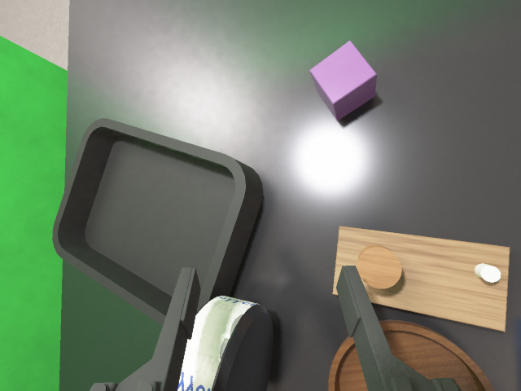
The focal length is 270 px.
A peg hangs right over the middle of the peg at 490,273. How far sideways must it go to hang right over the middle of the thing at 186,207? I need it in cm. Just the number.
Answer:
23.6
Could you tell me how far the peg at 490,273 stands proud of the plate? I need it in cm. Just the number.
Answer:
0.9
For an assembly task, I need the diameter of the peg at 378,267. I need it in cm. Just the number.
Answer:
2.2
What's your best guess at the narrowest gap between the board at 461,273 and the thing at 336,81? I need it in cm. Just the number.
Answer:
7.7
